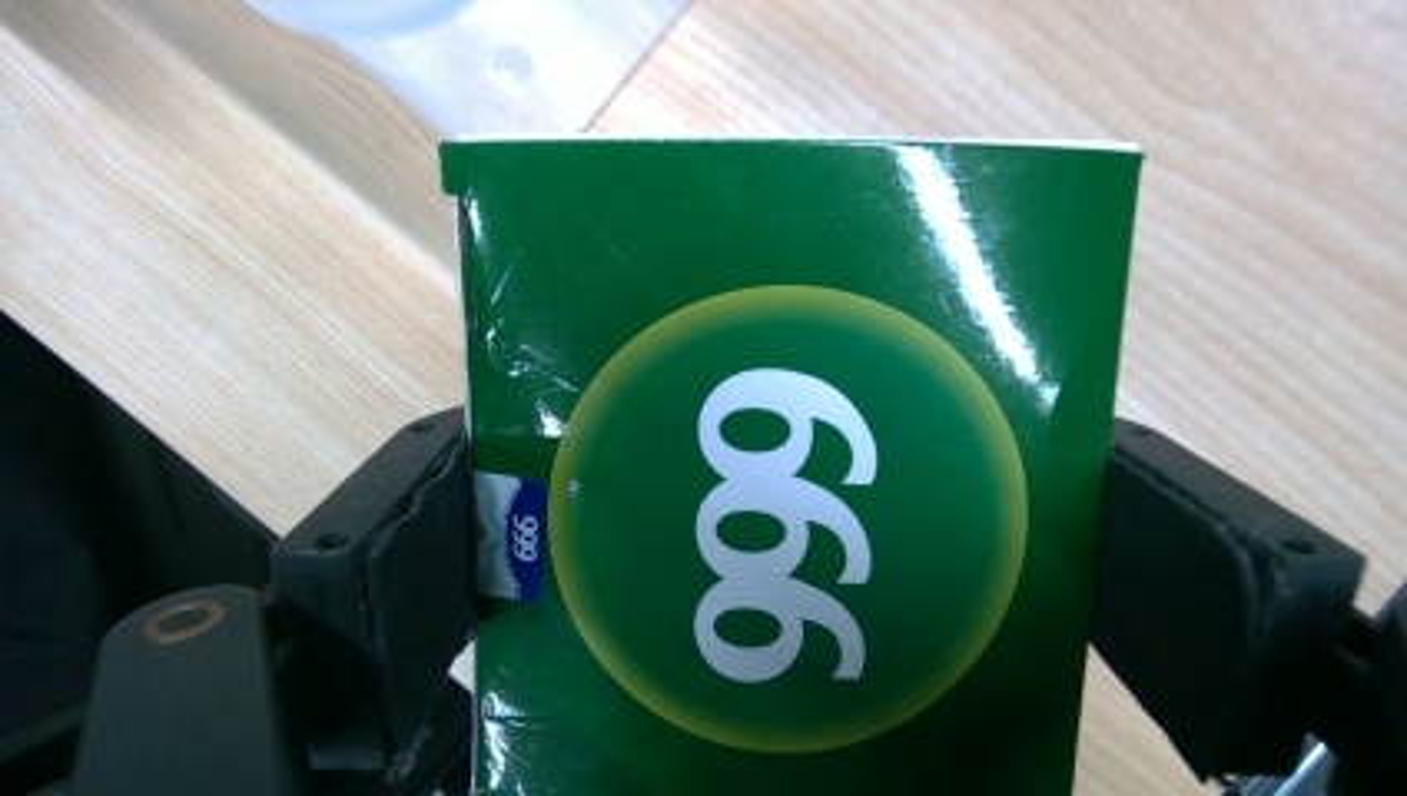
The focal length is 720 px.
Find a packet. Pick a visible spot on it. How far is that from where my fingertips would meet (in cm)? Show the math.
Where the fingertips would meet: at (759, 439), depth ≈ 11.2 cm
Packet: at (794, 323), depth ≈ 7.9 cm
Ahead = object depth - fingertip depth = 7.9 - 11.2 = -3.3 cm
Right of the fingertips ≈ 0.1 cm
Down from the fingertips ≈ -1.5 cm
Distance = sqrt(ahead^2 + right^2 + down^2) = sqrt((-3.3)^2 + 0.1^2 + (-1.5)^2) = 3.6 cm
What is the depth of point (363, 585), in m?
0.063
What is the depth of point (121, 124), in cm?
21.0
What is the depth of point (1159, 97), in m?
0.204
